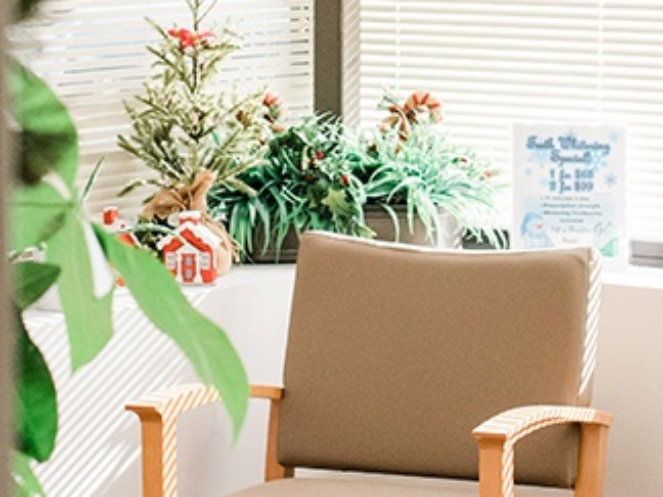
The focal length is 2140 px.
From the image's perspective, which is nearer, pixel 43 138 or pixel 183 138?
pixel 43 138

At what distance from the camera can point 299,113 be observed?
5.21 m

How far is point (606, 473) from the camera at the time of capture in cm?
460

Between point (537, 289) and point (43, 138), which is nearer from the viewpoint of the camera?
point (43, 138)

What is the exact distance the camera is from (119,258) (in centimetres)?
97

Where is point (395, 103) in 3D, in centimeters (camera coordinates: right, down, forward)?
(15, -34, 502)

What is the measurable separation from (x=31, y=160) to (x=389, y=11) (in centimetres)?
437

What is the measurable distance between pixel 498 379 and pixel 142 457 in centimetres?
73

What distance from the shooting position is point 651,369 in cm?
449

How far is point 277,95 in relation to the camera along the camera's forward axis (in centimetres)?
513

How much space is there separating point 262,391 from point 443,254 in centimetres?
47

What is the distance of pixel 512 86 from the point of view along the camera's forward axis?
5.01 meters

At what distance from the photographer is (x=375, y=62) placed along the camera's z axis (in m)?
5.26

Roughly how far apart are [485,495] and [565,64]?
4.74 feet

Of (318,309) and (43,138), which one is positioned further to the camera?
(318,309)

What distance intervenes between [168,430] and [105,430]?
269 mm

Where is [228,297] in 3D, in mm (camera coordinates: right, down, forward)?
(-223, 106, 4620)

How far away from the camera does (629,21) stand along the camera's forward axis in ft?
15.8

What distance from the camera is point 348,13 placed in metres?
5.23

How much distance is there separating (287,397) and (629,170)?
38.6 inches

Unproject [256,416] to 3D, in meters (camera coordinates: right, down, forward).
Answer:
(-0.16, 0.37, 4.70)
